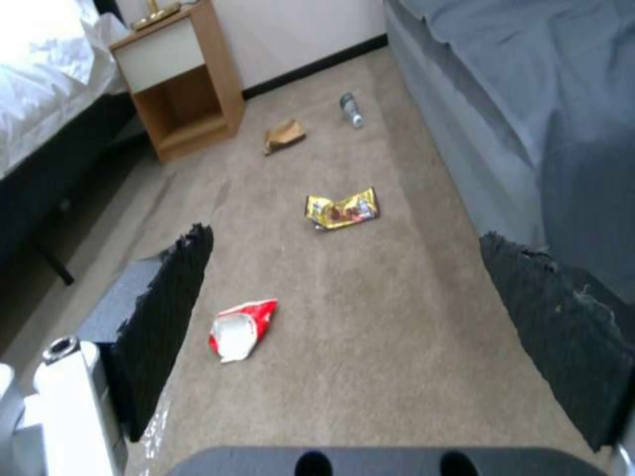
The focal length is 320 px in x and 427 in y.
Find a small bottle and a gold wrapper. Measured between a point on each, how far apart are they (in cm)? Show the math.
Small bottle: pixel (347, 101), depth ≈ 125.0 cm
Gold wrapper: pixel (331, 215), depth ≈ 88.8 cm
Offset in the image plane ≈ 36.3 cm
Depth offset = 125.0 − 88.8 = 36.2 cm
Straight-line distance = √(offset in the image plane² + depth offset²) = √(36.3² + 36.2²) = 51.3 cm
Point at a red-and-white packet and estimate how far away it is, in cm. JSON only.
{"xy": [239, 326], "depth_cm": 70.8}
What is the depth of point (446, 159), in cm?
84.9
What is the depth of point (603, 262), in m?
0.377
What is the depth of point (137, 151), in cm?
186.6
